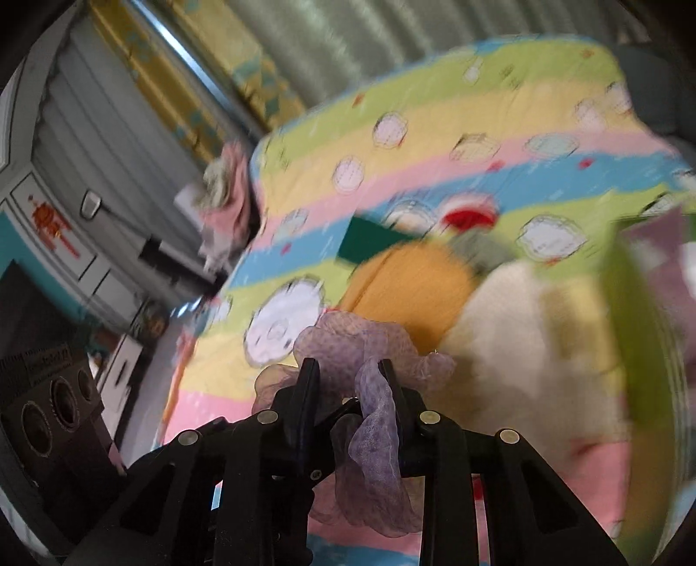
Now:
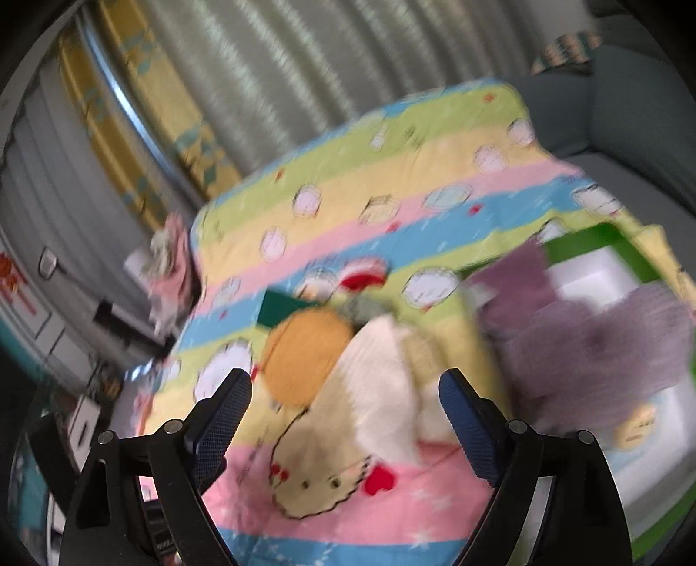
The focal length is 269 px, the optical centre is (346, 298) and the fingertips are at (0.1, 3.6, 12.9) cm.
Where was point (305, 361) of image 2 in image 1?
[414, 306]
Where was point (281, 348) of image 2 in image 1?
[377, 287]
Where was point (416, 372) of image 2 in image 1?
[561, 339]
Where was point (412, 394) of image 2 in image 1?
[556, 367]
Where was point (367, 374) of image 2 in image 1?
[502, 334]
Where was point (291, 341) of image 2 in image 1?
[393, 280]
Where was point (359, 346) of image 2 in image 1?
[491, 296]
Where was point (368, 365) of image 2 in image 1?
[503, 322]
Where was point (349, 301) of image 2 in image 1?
[463, 239]
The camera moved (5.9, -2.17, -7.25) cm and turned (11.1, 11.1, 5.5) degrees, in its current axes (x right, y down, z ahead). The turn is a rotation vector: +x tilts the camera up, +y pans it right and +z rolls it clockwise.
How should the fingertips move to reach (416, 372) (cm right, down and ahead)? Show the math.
Match in image 1: (561, 339)
Lens distortion: too large to triangulate
Estimated depth: about 24.0 cm
Right of the camera: about 6.6 cm
Down from the camera: about 7.0 cm
Offset = (right, down, depth) - fingertips = (6.6, 7.0, 24.0) - (0.1, 3.6, 12.9) = (6.5, 3.4, 11.1) cm
Would the fingertips close on that exact spot? no
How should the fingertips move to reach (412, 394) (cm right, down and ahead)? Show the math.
Match in image 1: (556, 367)
Lens distortion: too large to triangulate
Estimated depth: about 21.7 cm
Right of the camera: about 5.7 cm
Down from the camera: about 8.3 cm
Offset = (right, down, depth) - fingertips = (5.7, 8.3, 21.7) - (0.1, 3.6, 12.9) = (5.6, 4.7, 8.8) cm
Would the fingertips close on that exact spot? no
